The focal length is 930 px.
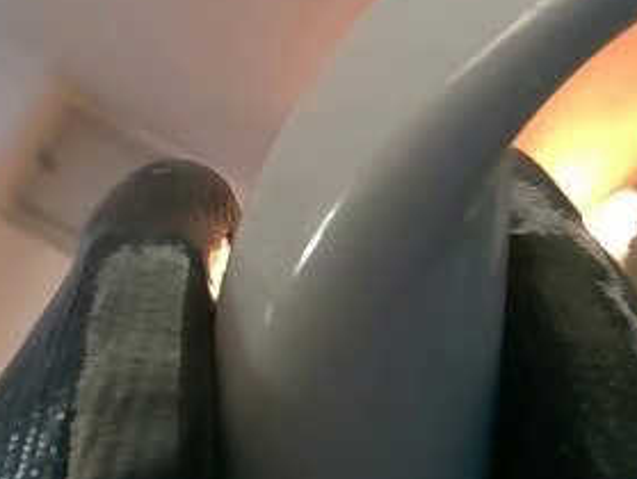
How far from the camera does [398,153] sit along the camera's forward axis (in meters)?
0.059

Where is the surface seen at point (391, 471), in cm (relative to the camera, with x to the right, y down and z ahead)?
(0.5, 1.5, 6.2)

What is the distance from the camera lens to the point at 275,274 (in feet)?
0.211

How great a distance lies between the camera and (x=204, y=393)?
0.063 m

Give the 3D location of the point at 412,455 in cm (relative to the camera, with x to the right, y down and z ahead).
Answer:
(0.6, 1.4, 6.2)

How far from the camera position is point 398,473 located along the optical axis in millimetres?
62

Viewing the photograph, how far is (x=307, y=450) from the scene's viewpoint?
0.064 m

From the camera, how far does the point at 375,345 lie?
0.205 feet

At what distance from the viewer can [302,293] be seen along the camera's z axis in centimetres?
6.3

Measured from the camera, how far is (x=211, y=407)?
0.207ft

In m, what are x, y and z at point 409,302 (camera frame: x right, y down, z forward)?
(0.006, 0.004, 0.061)

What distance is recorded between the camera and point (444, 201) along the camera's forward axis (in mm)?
58
